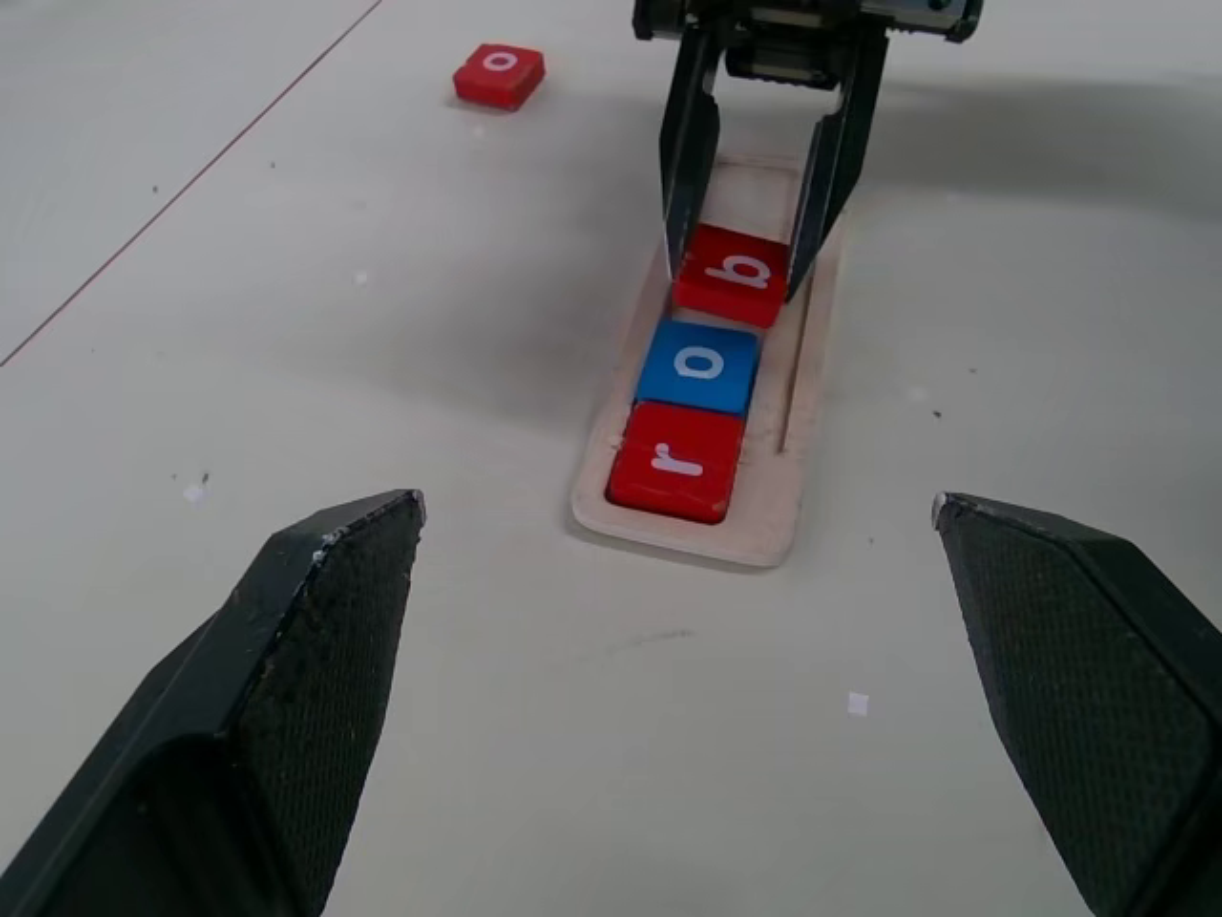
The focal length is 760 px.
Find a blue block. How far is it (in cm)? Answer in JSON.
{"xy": [697, 363], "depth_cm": 21.1}
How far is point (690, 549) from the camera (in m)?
0.182
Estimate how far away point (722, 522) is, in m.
0.186
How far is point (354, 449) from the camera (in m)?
0.206
